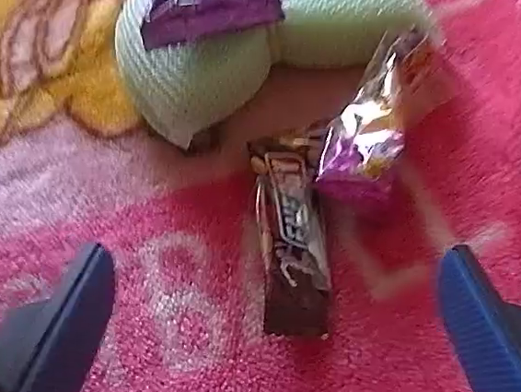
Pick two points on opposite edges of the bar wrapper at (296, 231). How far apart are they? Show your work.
Actual size ≈ 2.2 cm
Edge pixels: (259, 232), (325, 231)
Size in the image = √((325 − 259)² + (232 − 231)²) = 66 px
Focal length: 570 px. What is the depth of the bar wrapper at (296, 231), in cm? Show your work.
Depth = focal length × actual size ÷ size in the image = 570 × 2.2 ÷ 66 = 19.0 cm
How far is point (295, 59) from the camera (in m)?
0.23
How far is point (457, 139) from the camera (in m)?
0.21
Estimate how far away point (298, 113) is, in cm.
22.6
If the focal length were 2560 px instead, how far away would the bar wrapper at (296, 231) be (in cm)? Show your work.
Depth = focal length × actual size ÷ size in the image = 2560 × 2.2 ÷ 66 = 85.3 cm
